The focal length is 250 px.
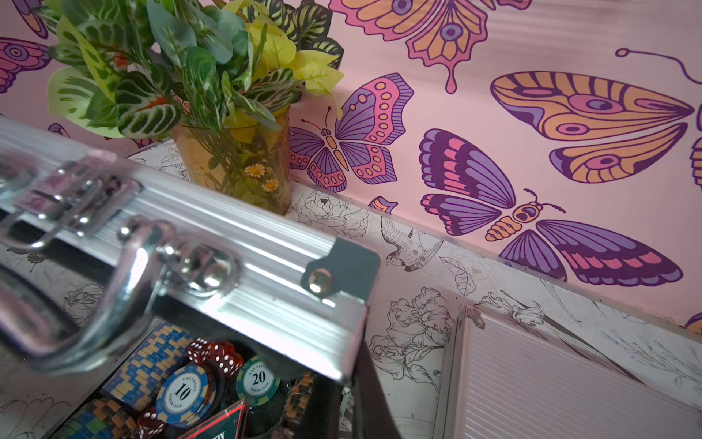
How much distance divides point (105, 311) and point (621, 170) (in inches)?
18.68

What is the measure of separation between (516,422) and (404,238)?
253 millimetres

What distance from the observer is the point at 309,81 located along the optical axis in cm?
27.9

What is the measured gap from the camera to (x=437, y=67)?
0.33 m

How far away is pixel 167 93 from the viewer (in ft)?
0.77

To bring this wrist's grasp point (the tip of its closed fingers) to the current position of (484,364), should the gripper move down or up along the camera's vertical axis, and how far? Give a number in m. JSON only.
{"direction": "down", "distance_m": 0.074}

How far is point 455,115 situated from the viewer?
352 millimetres

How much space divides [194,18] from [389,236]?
0.34 meters

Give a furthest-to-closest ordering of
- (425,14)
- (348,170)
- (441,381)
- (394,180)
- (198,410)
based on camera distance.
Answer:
(348,170), (394,180), (425,14), (441,381), (198,410)

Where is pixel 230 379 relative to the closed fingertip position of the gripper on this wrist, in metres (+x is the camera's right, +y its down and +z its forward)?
(-0.106, 0.089, 0.131)

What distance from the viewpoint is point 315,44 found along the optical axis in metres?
0.38

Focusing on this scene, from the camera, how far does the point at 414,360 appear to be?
0.922 feet

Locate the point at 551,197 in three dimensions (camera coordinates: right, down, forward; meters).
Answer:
(0.295, -0.025, 0.350)

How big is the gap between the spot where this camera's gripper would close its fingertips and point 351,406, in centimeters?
19.6

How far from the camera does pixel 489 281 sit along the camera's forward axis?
368 mm

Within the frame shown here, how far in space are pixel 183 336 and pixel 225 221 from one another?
0.22m

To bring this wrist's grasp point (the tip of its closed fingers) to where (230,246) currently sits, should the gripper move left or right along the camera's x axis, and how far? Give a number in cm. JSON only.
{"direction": "left", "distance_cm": 3.9}

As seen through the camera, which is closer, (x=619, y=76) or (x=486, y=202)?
(x=619, y=76)

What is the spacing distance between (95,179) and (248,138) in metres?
0.23

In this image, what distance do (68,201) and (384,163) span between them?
39.8 centimetres

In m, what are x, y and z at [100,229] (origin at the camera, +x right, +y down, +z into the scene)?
(-0.085, 0.005, 0.085)

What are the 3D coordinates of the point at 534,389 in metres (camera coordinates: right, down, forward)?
(0.163, 0.139, 0.211)

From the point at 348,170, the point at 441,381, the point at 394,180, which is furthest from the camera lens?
the point at 348,170

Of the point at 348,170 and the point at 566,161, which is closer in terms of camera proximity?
the point at 566,161

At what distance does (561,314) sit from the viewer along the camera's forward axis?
13.28 inches

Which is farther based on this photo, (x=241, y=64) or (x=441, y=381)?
(x=441, y=381)

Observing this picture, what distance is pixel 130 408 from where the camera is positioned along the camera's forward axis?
0.20 meters
